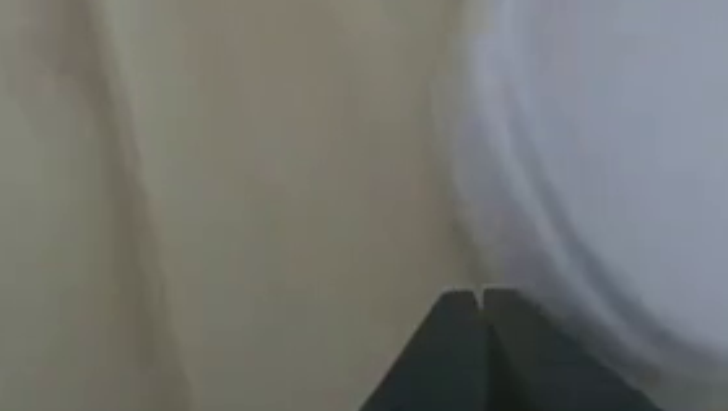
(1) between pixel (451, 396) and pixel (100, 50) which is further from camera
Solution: pixel (100, 50)
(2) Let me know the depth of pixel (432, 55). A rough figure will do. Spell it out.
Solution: six inches
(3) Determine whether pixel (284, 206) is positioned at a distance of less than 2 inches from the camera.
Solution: no
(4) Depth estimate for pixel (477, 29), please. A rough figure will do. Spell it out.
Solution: six inches
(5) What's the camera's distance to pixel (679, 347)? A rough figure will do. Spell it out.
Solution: five inches
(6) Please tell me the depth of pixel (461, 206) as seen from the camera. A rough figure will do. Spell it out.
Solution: five inches
